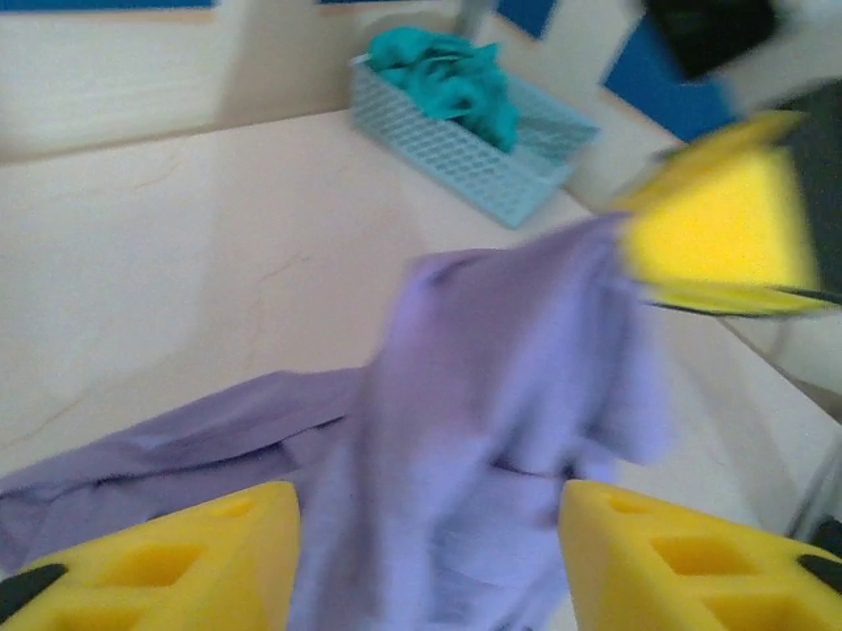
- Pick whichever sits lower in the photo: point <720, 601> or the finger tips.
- point <720, 601>
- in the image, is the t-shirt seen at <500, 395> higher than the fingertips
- yes
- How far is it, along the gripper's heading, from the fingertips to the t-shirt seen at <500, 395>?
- roughly 1.8 inches
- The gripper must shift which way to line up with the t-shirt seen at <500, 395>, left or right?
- right
